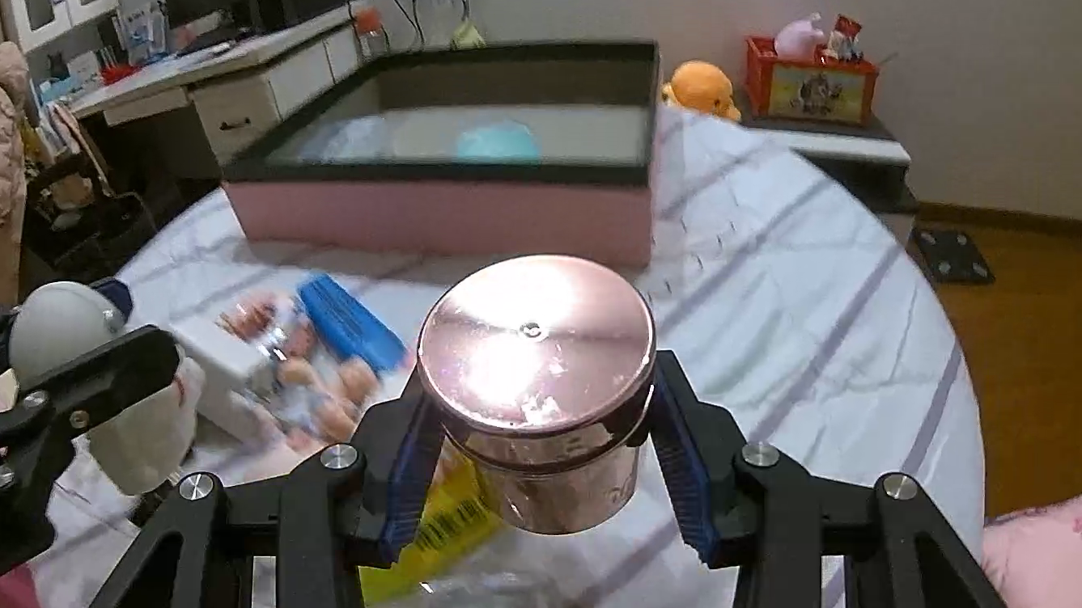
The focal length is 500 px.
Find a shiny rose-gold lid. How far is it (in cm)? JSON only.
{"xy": [539, 345], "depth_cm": 8.6}
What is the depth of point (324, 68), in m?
1.17
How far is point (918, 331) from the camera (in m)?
0.18
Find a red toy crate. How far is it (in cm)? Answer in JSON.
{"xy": [827, 90], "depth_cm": 103.1}
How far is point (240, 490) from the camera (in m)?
0.07
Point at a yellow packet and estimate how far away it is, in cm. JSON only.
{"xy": [458, 520], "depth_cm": 13.7}
